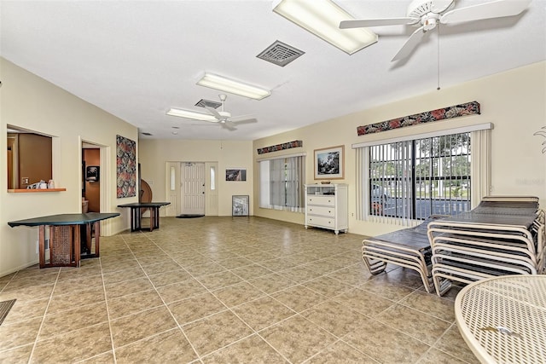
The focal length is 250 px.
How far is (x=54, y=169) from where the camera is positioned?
4.16m

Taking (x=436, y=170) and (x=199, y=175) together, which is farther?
(x=199, y=175)

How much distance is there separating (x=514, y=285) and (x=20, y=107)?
17.2 ft

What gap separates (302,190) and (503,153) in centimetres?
435

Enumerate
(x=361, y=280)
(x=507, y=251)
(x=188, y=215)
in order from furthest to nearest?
(x=188, y=215) → (x=361, y=280) → (x=507, y=251)

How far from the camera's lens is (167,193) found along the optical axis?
29.3ft

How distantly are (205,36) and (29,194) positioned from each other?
11.2 ft

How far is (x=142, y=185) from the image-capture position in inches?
344

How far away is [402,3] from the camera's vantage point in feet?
7.45

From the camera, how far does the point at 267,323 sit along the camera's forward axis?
6.91 ft

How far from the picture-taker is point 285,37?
2732mm

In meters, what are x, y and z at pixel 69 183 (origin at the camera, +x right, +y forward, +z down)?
(-3.56, 4.36, 0.03)

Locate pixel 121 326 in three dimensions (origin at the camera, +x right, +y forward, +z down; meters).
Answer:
(-1.26, 2.07, 1.20)

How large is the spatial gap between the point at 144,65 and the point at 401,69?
3.53 metres

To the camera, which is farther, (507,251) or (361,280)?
(361,280)

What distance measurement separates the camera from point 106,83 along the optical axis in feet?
12.8

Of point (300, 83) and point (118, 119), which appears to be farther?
point (118, 119)

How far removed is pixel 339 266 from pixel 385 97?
320cm

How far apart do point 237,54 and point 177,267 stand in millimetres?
2953

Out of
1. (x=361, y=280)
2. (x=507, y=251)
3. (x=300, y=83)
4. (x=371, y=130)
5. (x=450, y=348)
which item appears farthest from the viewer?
(x=371, y=130)

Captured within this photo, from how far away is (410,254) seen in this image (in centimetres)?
274

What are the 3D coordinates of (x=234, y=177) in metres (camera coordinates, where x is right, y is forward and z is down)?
(-1.43, 9.19, -0.16)

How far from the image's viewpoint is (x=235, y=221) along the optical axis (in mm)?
7855
